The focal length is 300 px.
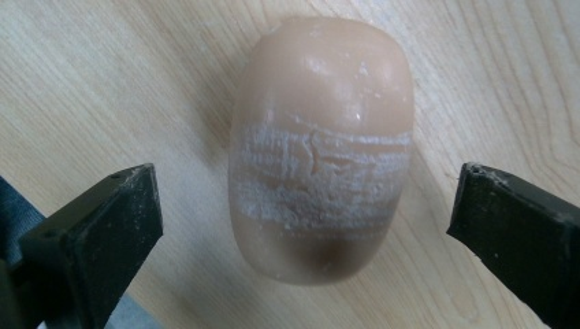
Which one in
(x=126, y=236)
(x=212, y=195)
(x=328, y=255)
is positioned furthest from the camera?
(x=212, y=195)

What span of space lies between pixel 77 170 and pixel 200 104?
0.192 ft

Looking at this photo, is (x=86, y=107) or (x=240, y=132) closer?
(x=240, y=132)

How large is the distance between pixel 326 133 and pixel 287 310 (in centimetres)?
10.1

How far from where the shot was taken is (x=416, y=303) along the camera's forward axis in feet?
0.446

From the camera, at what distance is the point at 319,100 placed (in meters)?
0.074

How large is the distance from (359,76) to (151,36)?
0.075 meters

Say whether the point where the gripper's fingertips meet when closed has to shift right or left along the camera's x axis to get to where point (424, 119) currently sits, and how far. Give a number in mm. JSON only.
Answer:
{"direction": "right", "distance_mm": 41}

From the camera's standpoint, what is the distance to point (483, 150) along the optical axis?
11.2 cm

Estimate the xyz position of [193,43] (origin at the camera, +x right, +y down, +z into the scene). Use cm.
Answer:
(-3.4, -4.2, 10.4)

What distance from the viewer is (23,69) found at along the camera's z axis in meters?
0.108

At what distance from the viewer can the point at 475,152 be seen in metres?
0.113

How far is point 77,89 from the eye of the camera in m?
0.110

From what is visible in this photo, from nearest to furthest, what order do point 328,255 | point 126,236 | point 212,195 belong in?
point 126,236, point 328,255, point 212,195

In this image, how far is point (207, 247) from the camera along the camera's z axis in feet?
0.423

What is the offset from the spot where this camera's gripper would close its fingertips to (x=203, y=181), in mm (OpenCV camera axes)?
(-43, 0, 7)

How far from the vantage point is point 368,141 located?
0.083m

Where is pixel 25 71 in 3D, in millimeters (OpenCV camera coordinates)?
(-97, -34, 108)

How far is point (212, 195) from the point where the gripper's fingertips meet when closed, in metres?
0.041

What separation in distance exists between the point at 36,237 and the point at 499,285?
166 mm

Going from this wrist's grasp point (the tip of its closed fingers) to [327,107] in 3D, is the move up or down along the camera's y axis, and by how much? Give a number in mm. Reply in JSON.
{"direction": "up", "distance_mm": 21}

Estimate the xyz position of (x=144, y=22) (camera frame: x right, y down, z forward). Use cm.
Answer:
(-5.0, -4.9, 10.3)

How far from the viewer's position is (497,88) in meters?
0.105

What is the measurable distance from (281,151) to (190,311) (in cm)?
10.7

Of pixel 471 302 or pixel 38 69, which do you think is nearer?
pixel 38 69

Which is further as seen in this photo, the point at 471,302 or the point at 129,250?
the point at 471,302

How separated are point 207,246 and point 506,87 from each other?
0.430 ft
